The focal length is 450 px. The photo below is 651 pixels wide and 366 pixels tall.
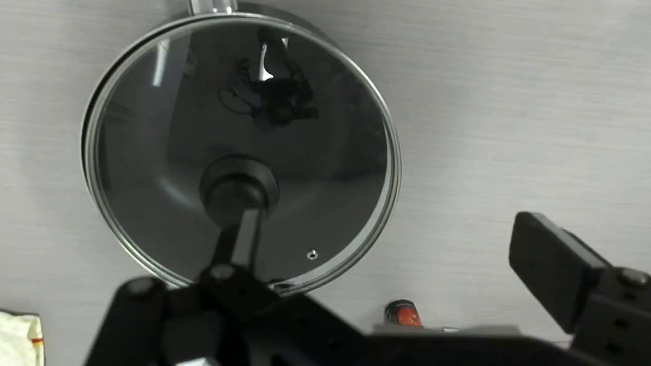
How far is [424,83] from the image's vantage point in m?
0.463

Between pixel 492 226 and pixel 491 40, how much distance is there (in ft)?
0.739

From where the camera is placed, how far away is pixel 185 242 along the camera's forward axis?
0.434m

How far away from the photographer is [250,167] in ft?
1.051

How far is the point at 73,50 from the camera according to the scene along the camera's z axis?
411 mm

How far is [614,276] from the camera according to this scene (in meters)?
0.120

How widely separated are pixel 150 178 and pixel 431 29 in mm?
308

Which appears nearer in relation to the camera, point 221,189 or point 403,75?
point 221,189

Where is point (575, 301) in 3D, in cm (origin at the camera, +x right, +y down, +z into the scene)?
(7.0, 3.3, 13.1)

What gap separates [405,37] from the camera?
439 millimetres

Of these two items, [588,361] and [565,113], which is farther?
[565,113]

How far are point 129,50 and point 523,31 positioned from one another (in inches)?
14.28

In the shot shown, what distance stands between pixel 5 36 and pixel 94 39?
8.0 cm

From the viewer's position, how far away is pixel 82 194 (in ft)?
1.592

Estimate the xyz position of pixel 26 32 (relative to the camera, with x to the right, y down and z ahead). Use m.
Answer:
(-0.275, -0.138, 0.400)

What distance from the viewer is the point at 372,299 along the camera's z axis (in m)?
0.598

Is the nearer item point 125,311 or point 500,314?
point 125,311
